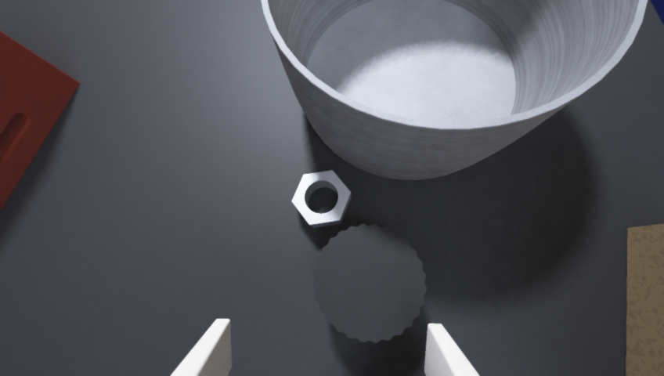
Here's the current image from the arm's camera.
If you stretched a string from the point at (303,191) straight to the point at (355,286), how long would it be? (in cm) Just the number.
5
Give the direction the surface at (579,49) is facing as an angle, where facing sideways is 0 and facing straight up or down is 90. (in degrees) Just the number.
1
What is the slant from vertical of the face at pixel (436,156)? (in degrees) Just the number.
1
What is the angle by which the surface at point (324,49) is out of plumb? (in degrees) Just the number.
90
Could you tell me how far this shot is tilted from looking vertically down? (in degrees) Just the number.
15
